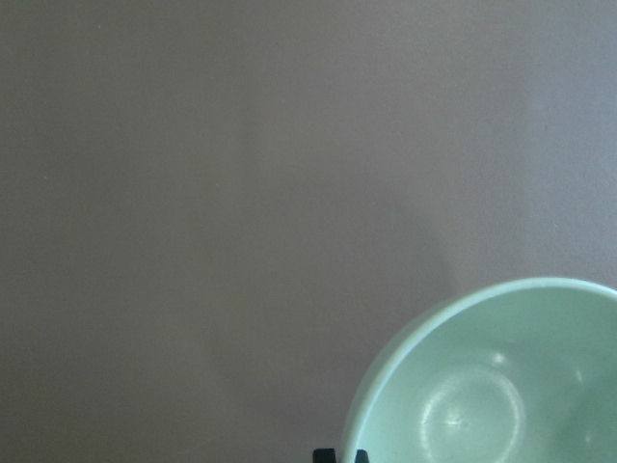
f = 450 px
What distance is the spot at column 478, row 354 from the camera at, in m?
0.194m
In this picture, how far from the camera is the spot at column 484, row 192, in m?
0.258m
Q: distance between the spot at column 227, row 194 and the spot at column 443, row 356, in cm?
13.4cm
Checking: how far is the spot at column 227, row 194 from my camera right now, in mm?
239mm
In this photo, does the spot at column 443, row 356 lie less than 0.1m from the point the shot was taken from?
no
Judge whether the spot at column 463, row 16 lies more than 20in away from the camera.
no
